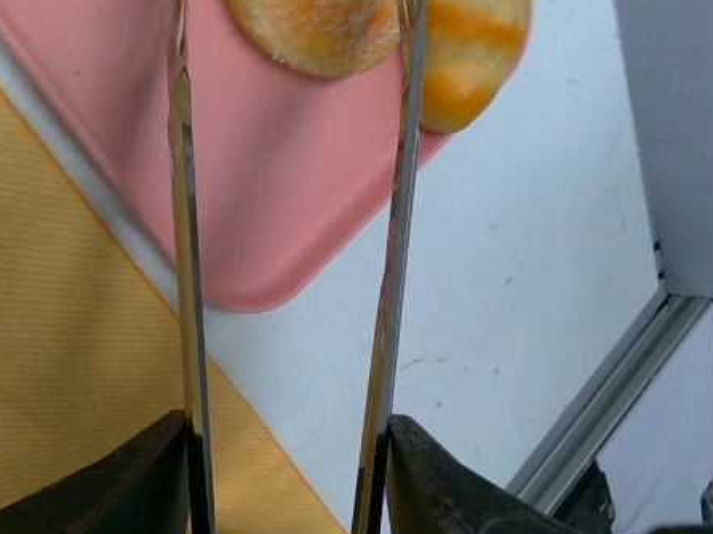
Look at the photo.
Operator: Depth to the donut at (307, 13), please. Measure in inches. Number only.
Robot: 8.2
